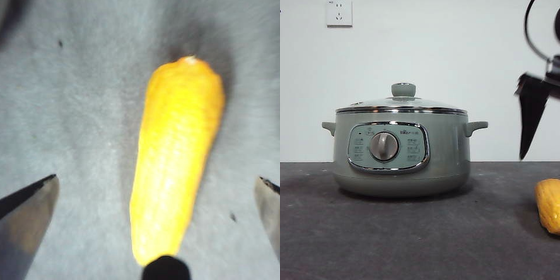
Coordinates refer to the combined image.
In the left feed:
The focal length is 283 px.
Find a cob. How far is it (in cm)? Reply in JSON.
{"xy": [174, 159], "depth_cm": 15.9}
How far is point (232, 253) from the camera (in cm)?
19.7
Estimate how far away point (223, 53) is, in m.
0.174
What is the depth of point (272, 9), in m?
0.161
